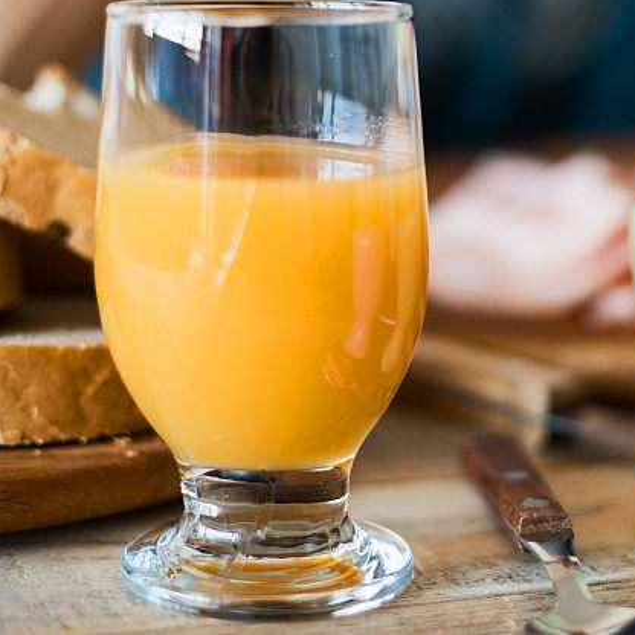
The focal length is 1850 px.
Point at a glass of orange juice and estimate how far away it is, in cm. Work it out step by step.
Pixel: (261, 284)
Endpoints: (257, 0), (266, 614)
Apparent size = √((266 - 257)² + (614 - 0)²) = 614 px
Real size ≈ 11.9 cm
Depth = focal length · real size / apparent size = 1850 · 11.9 / 614 = 35.9 cm
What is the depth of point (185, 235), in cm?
35.3
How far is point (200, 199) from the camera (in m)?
0.35
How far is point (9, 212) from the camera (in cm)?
41.3
